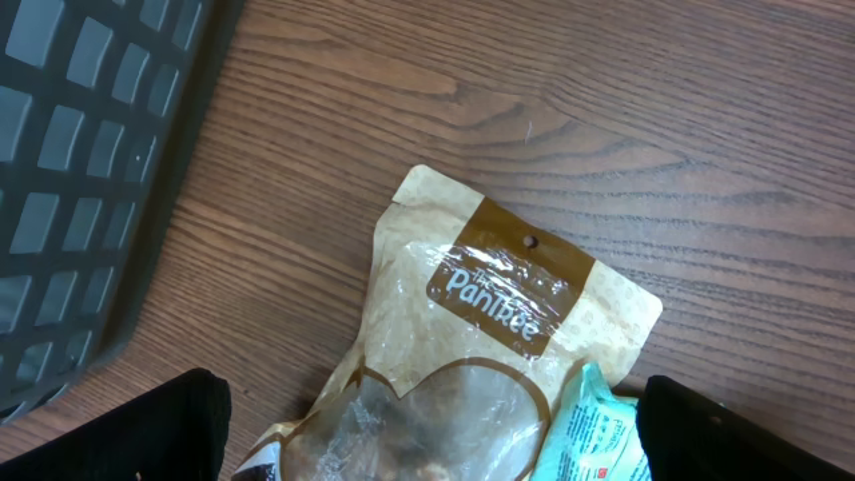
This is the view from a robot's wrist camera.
[request] How far is it from the fingertips to the teal packet, in millimetres? Number only.
[reply] 149
[request] Is the tan Panitee pouch to your left, gripper-wise?
[reply] no
[request] Range to the tan Panitee pouch, in millimetres? Number only.
[reply] 223
